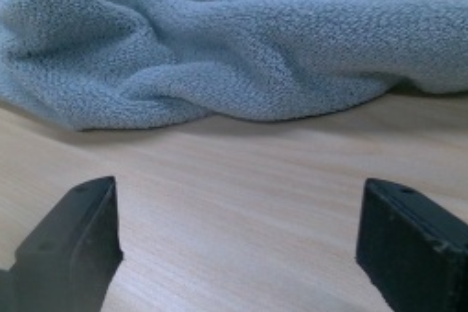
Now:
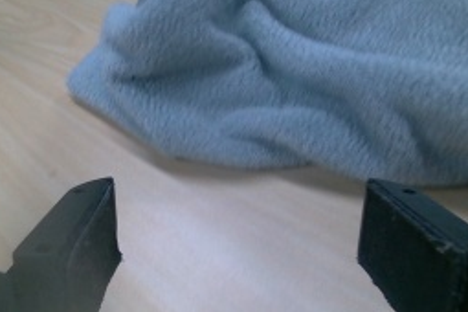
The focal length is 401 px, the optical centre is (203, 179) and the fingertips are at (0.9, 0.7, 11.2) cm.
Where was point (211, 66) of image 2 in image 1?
[106, 36]
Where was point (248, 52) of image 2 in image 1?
[140, 20]
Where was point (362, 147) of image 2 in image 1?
[248, 86]
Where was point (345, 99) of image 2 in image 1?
[227, 45]
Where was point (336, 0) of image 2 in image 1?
out of view
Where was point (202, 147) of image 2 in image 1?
[103, 111]
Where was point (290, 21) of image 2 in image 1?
out of view
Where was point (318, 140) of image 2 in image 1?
[208, 86]
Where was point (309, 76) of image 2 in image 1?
[193, 29]
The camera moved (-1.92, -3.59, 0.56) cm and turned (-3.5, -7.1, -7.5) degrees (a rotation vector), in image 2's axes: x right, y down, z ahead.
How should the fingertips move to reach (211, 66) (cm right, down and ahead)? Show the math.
Same point in image 1: (106, 36)
Lens distortion: small
Without the rotation = (106, 36) rotated by (3.5, 7.1, 7.5) degrees = (176, 2)
Shift in y = 2 - 66 = -64 px
Pixels from centre = 2 - 179 = -177 px
Depth = (focal length * move down - pixels from centre * move ahead) / shift = (401 * (-3.59) - (-177) * 0.56) / (-64) = (-1439.59 - (-99.12)) / (-64) = -1340.47 / (-64) = 20.9 cm
Right of the camera = (x - centre x) * depth / focal length = (211 - 203) * 20.9 / 401 = 0.4 cm
Down from the camera = (y - centre y) * depth / focal length = (66 - 179) * 20.9 / 401 = -5.9 cm
Offset = (right, down, depth) - fingertips = (0.4, -5.9, 20.9) - (0.9, 0.7, 11.2) = (-0.5, -6.6, 9.7) cm
Would the fingertips close on that exact spot? no
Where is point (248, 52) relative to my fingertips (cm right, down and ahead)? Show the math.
Same point in image 1: (140, 20)
Lens distortion: small
Without the rotation = (140, 20) rotated by (3.5, 7.1, 7.5) degrees = (212, -11)
Shift in y = -11 - 52 = -63 px
Pixels from centre = -11 - 179 = -190 px
Depth = (focal length * move down - pixels from centre * move ahead) / shift = (401 * (-3.59) - (-190) * 0.56) / (-63) = (-1439.59 - (-106.4)) / (-63) = -1333.19 / (-63) = 21.2 cm
Right of the camera = (x - centre x) * depth / focal length = (248 - 203) * 21.2 / 401 = 2.4 cm
Down from the camera = (y - centre y) * depth / focal length = (52 - 179) * 21.2 / 401 = -6.7 cm
Offset = (right, down, depth) - fingertips = (2.4, -6.7, 21.2) - (0.9, 0.7, 11.2) = (1.5, -7.4, 10.0) cm
Would the fingertips close on that exact spot? no
